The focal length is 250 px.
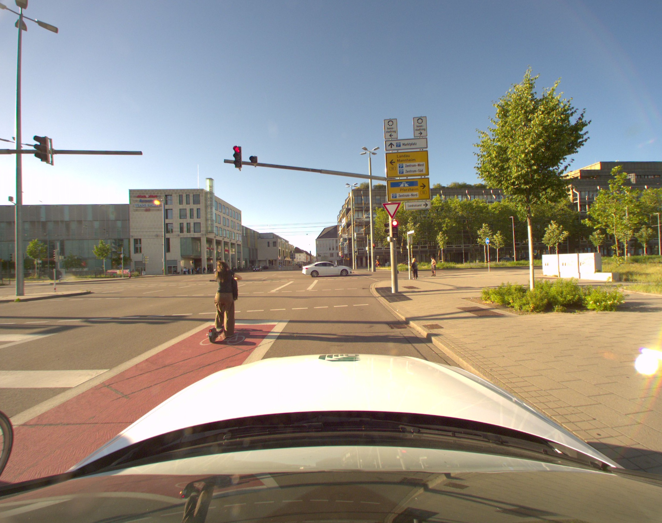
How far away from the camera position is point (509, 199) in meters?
7.49

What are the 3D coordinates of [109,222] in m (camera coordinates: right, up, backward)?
(-54.93, 9.05, -60.12)

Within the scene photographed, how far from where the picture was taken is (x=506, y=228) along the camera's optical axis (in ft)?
189

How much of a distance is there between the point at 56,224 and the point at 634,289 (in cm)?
9222

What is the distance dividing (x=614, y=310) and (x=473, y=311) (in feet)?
9.75

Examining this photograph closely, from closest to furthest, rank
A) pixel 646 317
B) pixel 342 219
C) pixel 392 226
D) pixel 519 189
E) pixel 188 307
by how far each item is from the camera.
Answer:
pixel 646 317
pixel 519 189
pixel 188 307
pixel 392 226
pixel 342 219

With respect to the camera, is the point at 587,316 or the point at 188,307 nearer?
the point at 587,316

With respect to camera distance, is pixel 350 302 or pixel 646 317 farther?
pixel 350 302

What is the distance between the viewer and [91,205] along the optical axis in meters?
59.7

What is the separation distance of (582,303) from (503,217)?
220ft

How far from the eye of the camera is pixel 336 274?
24.2 meters

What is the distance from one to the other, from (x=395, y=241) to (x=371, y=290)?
57.7 m

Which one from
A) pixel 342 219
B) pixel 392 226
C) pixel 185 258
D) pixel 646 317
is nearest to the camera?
pixel 646 317

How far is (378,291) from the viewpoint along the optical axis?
39.6 feet

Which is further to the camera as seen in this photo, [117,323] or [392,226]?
[392,226]

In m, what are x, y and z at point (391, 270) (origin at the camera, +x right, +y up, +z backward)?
(6.68, -1.27, -29.76)

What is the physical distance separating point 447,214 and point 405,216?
1006 cm

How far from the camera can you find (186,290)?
14455 millimetres

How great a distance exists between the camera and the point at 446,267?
98.4ft

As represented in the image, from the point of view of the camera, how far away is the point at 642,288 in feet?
26.1

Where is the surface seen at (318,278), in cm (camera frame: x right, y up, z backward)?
(-147, -161, -2125)

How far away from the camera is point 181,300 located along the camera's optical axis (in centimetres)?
1011

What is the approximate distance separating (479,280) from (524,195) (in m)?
8.47
